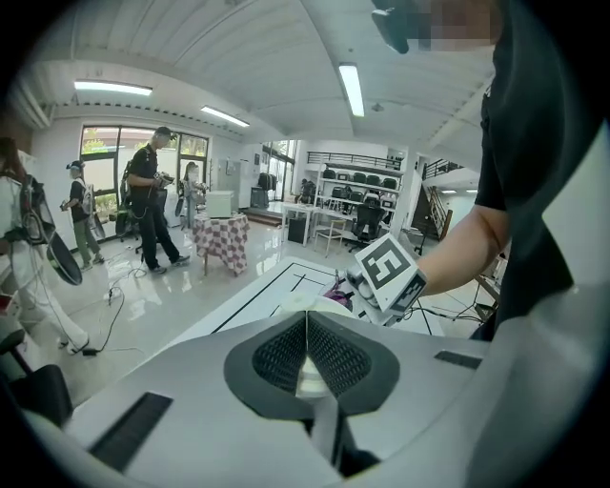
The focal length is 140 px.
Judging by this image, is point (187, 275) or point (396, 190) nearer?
point (187, 275)

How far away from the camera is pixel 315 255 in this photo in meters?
2.839

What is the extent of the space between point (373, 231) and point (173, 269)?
3.736 m

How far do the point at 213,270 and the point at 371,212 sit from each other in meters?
3.162

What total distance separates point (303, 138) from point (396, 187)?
3288mm

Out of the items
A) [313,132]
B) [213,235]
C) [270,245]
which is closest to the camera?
[213,235]

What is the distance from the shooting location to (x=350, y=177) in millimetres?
3570

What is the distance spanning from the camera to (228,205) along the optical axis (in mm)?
1507

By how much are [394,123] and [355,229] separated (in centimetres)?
292.7

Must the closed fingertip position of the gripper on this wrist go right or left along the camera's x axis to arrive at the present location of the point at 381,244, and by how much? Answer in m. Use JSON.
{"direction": "right", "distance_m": 0.095}

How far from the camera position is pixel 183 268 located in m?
1.743

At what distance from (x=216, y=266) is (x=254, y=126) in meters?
4.712

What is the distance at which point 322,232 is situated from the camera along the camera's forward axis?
3.346 meters

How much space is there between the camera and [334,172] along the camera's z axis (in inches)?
146.40

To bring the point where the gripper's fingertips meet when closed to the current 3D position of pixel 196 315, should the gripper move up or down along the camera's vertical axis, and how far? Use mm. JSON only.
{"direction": "down", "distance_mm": 666}

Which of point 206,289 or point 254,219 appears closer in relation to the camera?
point 206,289

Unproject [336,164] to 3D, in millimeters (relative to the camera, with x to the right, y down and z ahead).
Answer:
(800, -2135, 3554)

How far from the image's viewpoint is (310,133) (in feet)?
13.196

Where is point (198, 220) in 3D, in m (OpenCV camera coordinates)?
(-1.202, -0.255, 1.370)

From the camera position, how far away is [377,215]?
2935mm

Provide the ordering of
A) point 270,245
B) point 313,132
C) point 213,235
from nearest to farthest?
point 213,235, point 270,245, point 313,132

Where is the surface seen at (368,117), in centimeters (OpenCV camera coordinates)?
(150.9, -311.3, 272.4)

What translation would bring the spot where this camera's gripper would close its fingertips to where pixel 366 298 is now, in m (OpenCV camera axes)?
(0.074, 0.024, 0.075)

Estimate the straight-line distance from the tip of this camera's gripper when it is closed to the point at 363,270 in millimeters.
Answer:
113

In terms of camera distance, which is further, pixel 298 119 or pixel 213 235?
pixel 298 119

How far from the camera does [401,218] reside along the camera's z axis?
348.9cm

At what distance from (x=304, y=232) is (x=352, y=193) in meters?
1.685
